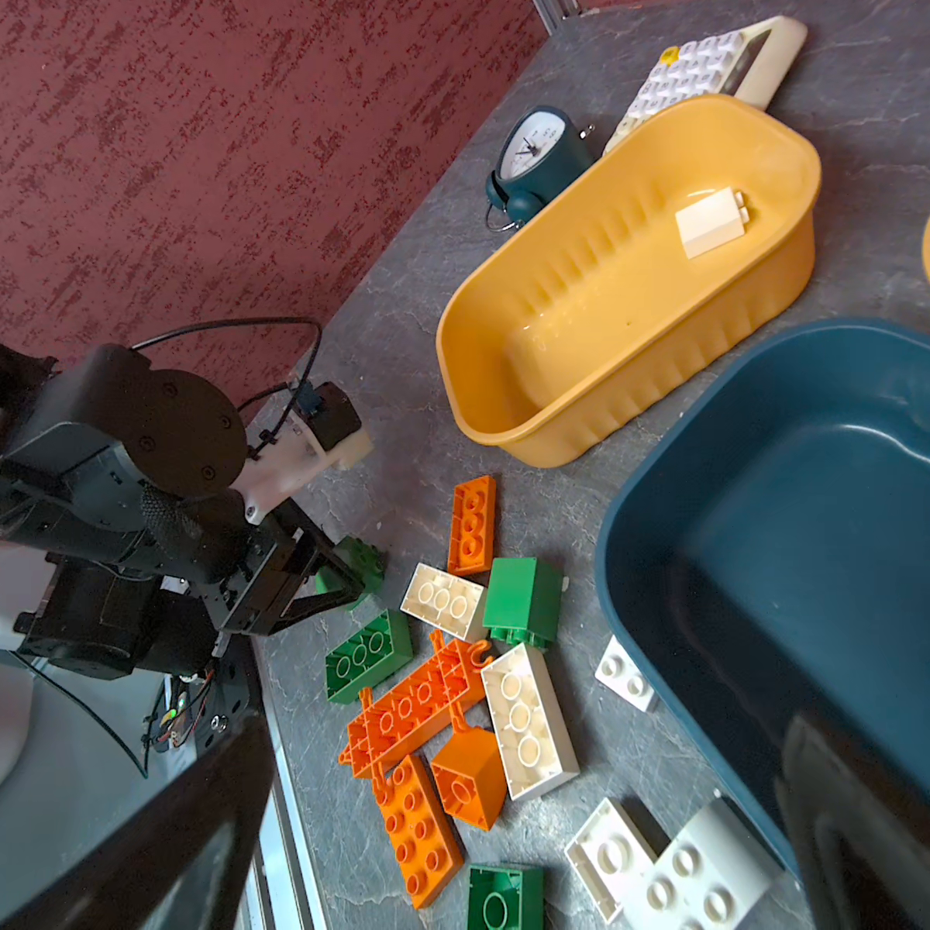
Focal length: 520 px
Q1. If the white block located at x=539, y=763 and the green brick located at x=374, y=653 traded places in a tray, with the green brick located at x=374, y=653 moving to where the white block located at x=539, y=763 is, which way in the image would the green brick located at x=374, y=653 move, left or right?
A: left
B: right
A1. B

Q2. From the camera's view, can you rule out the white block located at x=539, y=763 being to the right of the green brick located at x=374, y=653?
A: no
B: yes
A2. A

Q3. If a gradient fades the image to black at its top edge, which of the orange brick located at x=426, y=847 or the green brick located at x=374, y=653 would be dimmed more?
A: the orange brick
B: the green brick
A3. B

